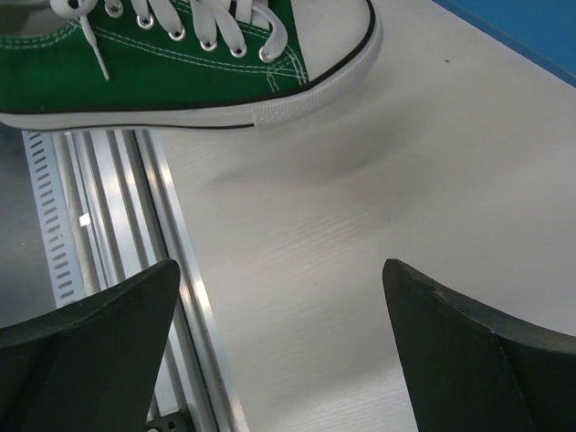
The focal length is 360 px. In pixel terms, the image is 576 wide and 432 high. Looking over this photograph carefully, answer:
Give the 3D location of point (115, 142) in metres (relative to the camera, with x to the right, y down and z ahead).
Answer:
(-0.195, -0.084, 0.403)

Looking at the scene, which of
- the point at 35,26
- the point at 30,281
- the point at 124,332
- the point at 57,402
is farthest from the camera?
the point at 30,281

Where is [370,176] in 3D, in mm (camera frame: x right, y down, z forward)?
(75, -36, 327)

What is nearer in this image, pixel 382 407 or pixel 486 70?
pixel 382 407

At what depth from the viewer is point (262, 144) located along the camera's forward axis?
0.36 metres

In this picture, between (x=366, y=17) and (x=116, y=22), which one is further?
(x=366, y=17)

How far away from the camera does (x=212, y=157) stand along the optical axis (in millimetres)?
369

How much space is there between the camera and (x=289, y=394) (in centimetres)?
31.2

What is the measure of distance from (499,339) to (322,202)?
266mm

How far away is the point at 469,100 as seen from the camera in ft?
1.04

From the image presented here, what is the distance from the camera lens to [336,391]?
0.995 feet

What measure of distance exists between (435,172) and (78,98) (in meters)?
0.28

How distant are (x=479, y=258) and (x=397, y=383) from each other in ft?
0.41

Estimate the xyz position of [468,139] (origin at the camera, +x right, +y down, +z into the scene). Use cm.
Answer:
(15.9, -6.7, 31.1)

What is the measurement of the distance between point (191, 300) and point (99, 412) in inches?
10.64

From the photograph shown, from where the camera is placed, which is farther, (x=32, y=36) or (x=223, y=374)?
(x=223, y=374)

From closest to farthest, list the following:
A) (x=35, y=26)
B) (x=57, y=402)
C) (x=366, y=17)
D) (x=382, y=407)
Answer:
(x=57, y=402), (x=35, y=26), (x=366, y=17), (x=382, y=407)

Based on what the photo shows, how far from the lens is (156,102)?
0.22m

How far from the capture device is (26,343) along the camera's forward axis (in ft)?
0.21

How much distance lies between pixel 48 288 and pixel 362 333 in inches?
13.28

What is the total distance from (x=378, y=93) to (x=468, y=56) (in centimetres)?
8.6

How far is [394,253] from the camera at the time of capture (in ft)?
1.02

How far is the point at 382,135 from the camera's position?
330 mm
